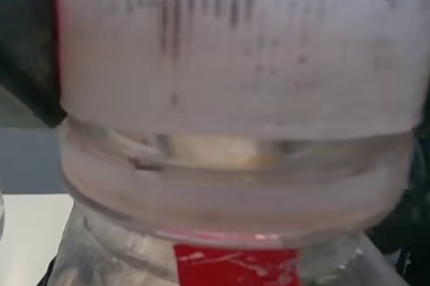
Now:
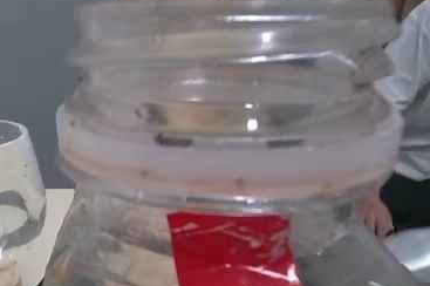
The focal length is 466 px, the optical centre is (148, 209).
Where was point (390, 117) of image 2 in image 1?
moved
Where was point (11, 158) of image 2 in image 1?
out of view
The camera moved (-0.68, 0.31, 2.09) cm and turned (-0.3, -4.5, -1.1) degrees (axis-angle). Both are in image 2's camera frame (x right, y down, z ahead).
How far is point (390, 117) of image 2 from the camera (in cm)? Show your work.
In image 1: it moved, so can't triangulate
Estimated depth: about 6.7 cm
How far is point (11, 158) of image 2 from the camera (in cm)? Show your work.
In image 1: out of view, so can't triangulate
Estimated depth: about 29.9 cm
